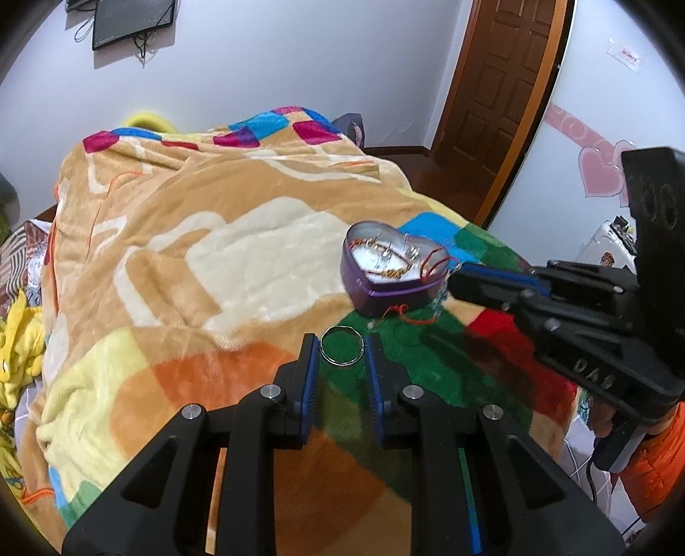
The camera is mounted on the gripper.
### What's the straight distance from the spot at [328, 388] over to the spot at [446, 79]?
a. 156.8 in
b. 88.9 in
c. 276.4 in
b

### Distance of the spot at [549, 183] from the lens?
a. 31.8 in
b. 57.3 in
a

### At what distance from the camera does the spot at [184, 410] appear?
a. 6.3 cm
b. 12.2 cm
a

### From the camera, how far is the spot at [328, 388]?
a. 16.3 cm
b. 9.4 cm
a

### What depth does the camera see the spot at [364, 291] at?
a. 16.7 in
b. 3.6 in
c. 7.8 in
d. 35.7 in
c

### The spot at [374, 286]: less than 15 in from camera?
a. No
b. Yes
b

